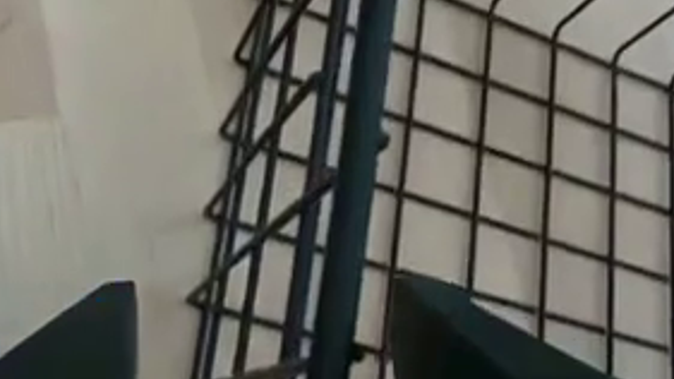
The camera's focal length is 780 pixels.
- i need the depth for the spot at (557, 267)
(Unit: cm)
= 28.0
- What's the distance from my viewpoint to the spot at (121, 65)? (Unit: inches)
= 8.5
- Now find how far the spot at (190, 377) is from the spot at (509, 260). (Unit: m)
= 0.117
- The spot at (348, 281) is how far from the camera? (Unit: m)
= 0.092
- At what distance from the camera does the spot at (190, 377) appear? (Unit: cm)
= 20.5
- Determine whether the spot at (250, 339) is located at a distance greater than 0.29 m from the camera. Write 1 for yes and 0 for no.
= 0
